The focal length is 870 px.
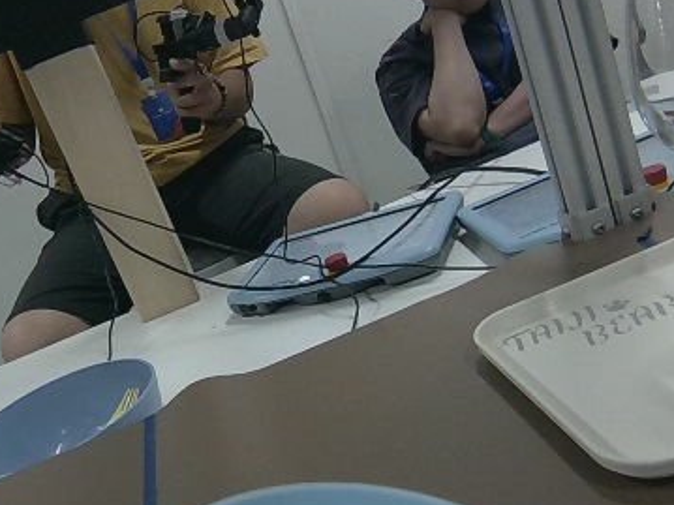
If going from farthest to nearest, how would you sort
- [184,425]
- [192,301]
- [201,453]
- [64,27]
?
[192,301], [64,27], [184,425], [201,453]

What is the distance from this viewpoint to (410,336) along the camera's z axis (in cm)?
65.1

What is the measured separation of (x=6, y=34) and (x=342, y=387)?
79.2 centimetres

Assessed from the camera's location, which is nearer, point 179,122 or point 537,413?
point 537,413

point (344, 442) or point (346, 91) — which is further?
point (346, 91)

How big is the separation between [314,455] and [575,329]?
7.33 inches

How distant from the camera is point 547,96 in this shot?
66.7 centimetres

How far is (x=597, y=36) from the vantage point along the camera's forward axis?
2.165 feet

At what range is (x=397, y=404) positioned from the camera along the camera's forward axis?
0.565 meters

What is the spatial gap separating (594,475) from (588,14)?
362mm

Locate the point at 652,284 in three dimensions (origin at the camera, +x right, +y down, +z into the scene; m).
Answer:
(0.207, 0.022, 0.593)

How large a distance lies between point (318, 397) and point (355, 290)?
0.445 metres

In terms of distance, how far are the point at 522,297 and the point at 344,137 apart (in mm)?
1991

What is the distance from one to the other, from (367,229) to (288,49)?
56.08 inches

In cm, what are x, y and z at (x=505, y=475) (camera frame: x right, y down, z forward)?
(8.7, 11.6, 45.6)

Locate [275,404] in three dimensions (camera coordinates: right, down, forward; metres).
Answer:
(-0.045, 0.110, 0.626)

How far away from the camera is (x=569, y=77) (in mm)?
662

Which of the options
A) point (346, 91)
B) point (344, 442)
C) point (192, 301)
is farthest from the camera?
point (346, 91)

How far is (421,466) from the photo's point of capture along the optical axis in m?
0.490

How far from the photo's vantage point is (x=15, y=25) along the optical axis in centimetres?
114.6

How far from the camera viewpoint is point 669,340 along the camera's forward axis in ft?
1.718

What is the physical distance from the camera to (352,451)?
1.739 feet

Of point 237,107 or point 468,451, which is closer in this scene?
point 468,451
